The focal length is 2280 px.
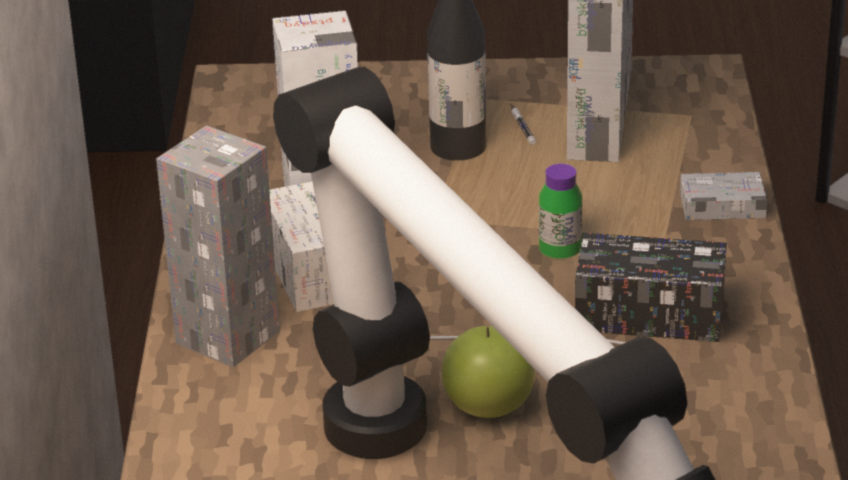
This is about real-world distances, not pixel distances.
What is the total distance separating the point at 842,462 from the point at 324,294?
1.150m

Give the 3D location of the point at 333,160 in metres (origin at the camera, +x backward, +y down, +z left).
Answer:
(-1.857, -0.065, 0.074)

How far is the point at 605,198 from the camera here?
7.664ft

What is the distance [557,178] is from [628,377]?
60.3 centimetres

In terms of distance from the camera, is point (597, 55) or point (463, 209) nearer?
point (463, 209)

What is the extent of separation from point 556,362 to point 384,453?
36.0 centimetres

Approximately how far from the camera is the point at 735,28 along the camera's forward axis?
162.72 inches

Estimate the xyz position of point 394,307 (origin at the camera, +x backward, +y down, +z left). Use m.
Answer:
(-1.946, 0.058, 0.025)

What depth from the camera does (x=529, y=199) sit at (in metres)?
2.338

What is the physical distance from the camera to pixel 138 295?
136.32 inches

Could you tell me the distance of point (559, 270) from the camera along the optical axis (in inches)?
87.73

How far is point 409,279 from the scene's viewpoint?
7.289 feet

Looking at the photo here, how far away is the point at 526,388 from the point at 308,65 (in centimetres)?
40.2

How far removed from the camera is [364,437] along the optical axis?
6.470 ft

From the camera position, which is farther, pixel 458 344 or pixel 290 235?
pixel 290 235

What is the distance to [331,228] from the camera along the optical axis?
1.906m
